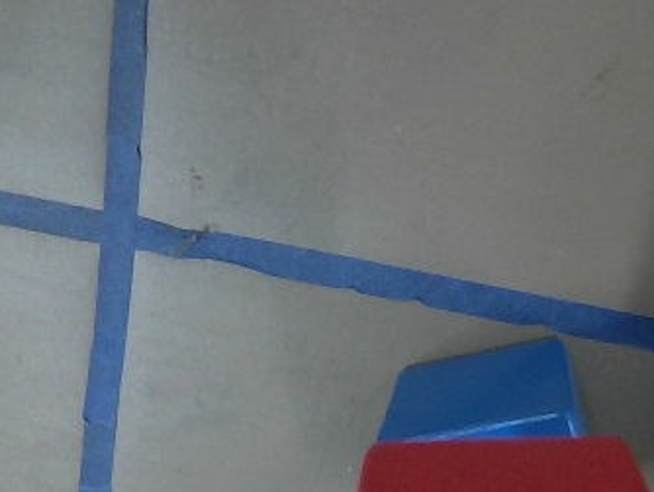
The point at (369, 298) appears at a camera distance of 25.7 cm.
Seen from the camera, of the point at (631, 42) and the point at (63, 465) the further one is the point at (63, 465).
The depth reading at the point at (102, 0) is 25.1 cm.
